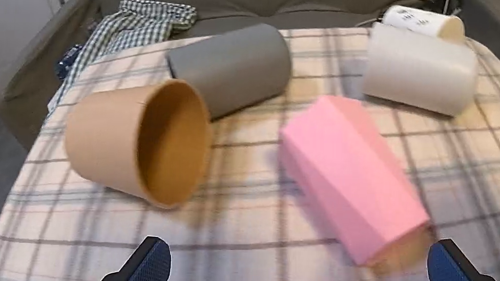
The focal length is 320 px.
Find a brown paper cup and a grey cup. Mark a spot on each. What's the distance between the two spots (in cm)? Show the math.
Brown paper cup: at (120, 139), depth ≈ 16.6 cm
Grey cup: at (236, 69), depth ≈ 25.1 cm
Difference in the image plane ≈ 8.2 cm
Depth difference = 25.1 - 16.6 = 8.5 cm
Distance = √(difference in the image plane² + depth difference²) = √(8.2² + 8.5²) = 11.8 cm
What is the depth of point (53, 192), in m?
0.225
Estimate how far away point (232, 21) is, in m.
0.878
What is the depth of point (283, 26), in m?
0.849
